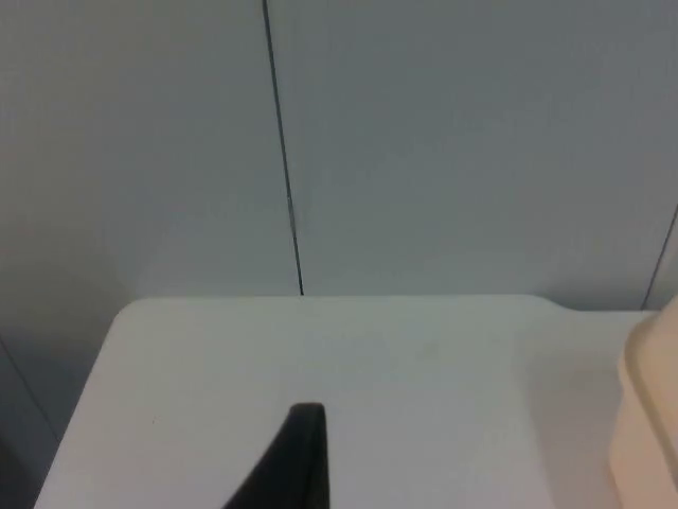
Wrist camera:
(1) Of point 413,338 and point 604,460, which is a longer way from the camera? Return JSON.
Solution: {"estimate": "point 413,338"}
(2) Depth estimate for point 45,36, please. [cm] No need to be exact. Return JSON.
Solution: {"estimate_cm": 58}
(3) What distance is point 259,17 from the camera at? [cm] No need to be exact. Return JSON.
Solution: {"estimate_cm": 56}
